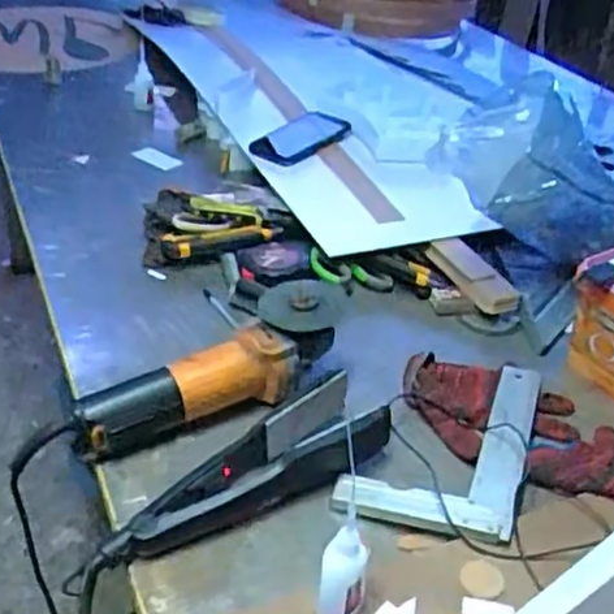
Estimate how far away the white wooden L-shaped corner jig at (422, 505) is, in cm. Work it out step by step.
Edge pixels: (332, 492), (513, 526)
True size ≈ 17.5 cm
Apparent size = √((513 − 332)² + (526 − 492)²) = 184 px
Focal length ≈ 790 px
Depth = focal length × true size ÷ apparent size = 790 × 17.5 ÷ 184 = 75.1 cm
